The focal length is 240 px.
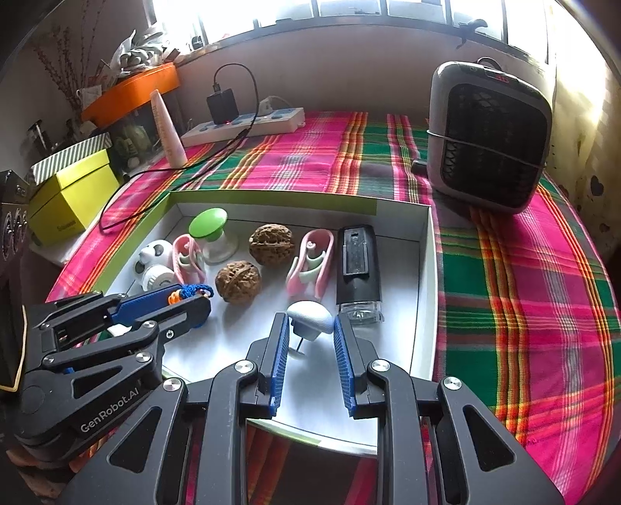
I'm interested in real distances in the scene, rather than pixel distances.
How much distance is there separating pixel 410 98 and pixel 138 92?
572 millimetres

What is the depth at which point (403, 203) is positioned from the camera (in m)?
0.148

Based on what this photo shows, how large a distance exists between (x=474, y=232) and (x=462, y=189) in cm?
4.1

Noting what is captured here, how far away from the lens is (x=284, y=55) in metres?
0.369

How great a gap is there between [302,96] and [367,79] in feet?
0.479

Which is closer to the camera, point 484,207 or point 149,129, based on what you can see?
point 484,207

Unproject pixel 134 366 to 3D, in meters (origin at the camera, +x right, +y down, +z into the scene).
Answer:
(-0.067, 0.041, 0.068)

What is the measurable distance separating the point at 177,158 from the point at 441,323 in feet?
1.377

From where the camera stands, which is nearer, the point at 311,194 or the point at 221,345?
the point at 221,345

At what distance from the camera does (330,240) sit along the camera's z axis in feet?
0.517

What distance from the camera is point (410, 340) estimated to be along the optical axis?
4.84 inches

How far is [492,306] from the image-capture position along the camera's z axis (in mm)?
126

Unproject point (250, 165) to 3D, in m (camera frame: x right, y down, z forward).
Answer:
(-0.074, -0.122, 0.284)

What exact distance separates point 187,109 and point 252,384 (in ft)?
2.236

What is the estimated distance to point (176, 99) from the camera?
17.73 inches

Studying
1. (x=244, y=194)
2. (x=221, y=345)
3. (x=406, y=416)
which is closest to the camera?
(x=406, y=416)

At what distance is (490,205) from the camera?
17.1cm

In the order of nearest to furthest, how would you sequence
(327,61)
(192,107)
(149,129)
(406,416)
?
1. (406,416)
2. (327,61)
3. (149,129)
4. (192,107)

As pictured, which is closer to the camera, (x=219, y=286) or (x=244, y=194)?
(x=219, y=286)

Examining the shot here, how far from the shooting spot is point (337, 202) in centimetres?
16.6

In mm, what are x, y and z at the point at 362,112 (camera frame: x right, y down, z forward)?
(114, -314, 426)

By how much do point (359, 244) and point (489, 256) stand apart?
4.44 inches

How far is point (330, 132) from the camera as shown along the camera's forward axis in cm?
33.2
